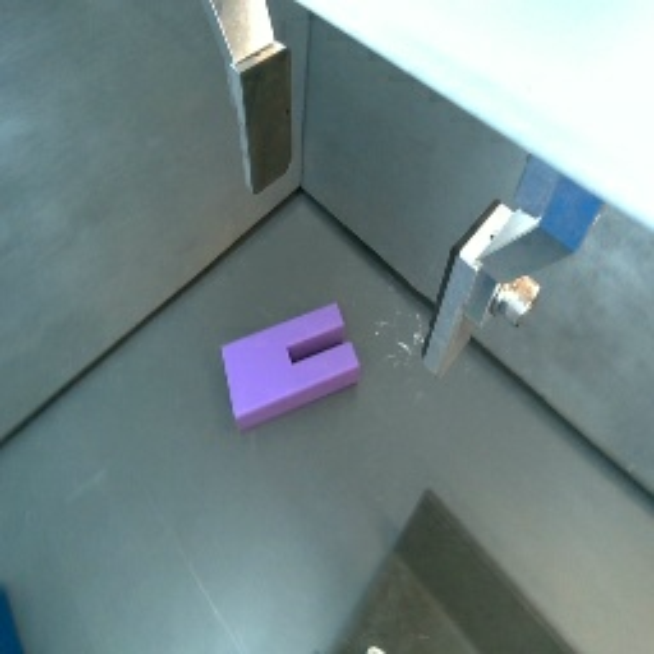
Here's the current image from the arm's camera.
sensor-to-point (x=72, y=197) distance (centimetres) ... 31.9
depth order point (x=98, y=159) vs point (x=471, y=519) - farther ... point (x=98, y=159)
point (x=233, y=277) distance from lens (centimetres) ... 38.3
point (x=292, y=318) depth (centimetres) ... 36.1
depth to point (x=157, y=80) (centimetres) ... 34.7
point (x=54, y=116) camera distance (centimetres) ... 30.9
